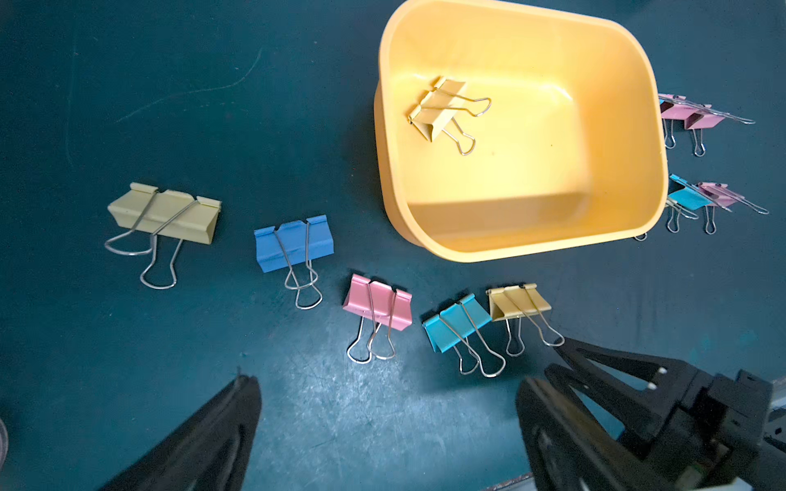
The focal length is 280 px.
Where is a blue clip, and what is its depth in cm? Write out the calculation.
Pixel: (462, 319)
Opposite edges: (447, 308), (489, 377)
Apparent size = √((489 - 447)² + (377 - 308)²) = 81 px
Physical size ≈ 7.3 cm
Distance = focal length · physical size / apparent size = 280 · 7.3 / 81 = 25.2 cm
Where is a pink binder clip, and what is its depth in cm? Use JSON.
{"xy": [372, 300], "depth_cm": 20.8}
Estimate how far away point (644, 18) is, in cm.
32.6
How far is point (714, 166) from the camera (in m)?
0.35
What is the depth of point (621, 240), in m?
0.30
